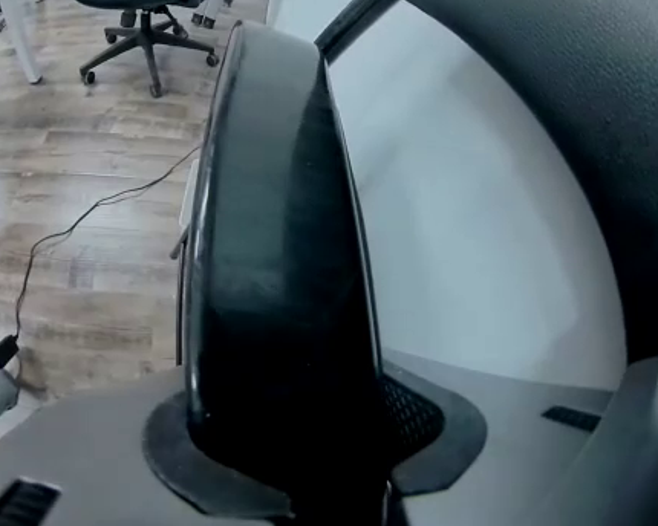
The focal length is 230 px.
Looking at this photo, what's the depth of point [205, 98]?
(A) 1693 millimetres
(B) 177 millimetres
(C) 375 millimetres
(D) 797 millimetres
(D) 797 millimetres
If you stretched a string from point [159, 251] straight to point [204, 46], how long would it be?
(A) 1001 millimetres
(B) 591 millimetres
(A) 1001 millimetres
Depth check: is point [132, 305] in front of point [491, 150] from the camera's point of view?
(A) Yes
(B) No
(B) No
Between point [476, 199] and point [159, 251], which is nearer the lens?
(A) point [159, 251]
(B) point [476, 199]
(B) point [476, 199]
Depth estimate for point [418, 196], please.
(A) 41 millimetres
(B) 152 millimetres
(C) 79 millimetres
(B) 152 millimetres
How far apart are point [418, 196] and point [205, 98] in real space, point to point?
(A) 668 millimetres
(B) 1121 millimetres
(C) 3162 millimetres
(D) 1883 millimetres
(B) 1121 millimetres
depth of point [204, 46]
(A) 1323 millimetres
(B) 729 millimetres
(B) 729 millimetres
